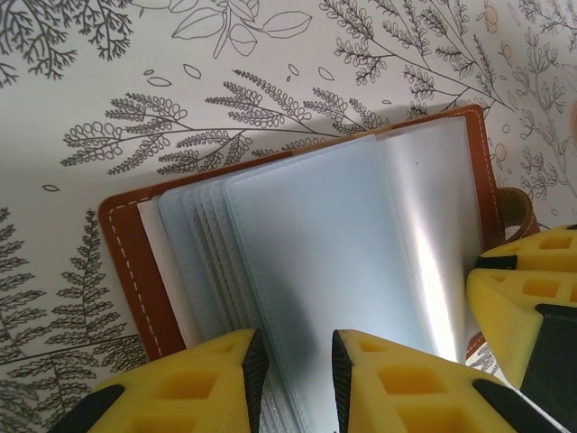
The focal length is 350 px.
Give the 3D distance separating point (36,351) and point (421,330). Answer: Straight line: 0.117 metres.
In this picture, how far from the camera is point (36,351)? Answer: Depth: 0.081 metres.
Compute the depth of point (502,140) in camera coordinates. Answer: Close to 0.176 metres.
What depth would a depth sensor at the camera report for point (390,136)? Answer: Estimated at 0.121 metres.
camera to point (482,353) distance pls Answer: 0.161 metres.
Distance from point (37,216) to point (502,140)? Answer: Somewhere around 0.195 metres.
depth of point (291,56) Answer: 0.118 metres.
distance from camera to point (421,330)? Answer: About 0.127 metres.
